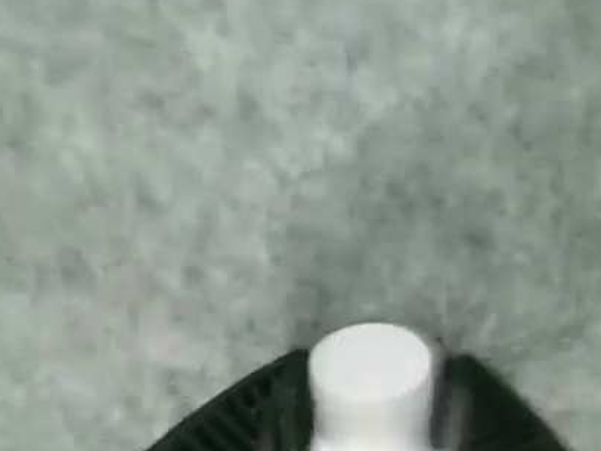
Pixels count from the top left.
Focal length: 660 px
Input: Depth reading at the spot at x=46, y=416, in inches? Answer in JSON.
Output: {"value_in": 5.3}
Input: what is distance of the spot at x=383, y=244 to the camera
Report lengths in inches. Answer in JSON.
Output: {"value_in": 4.3}
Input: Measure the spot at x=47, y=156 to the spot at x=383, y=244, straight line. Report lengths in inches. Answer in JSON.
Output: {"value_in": 2.1}
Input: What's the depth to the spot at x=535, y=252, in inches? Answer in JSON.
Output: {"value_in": 4.1}
